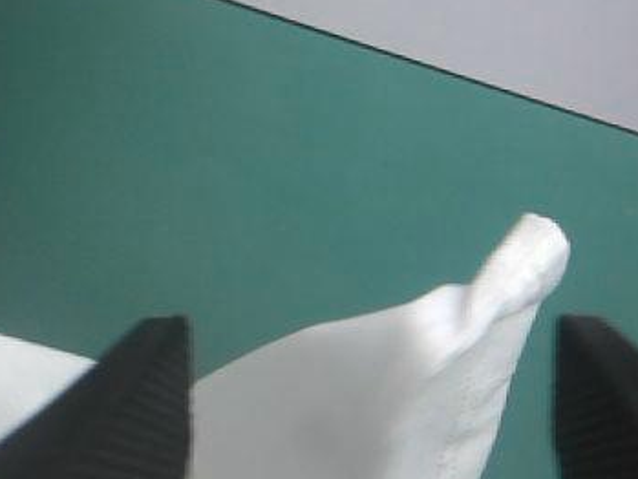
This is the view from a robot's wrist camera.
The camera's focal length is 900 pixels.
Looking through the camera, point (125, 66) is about 13.6 in away.
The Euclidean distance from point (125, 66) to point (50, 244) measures 3.1 in.
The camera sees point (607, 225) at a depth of 14.8 in.
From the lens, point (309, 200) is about 13.5 in away.
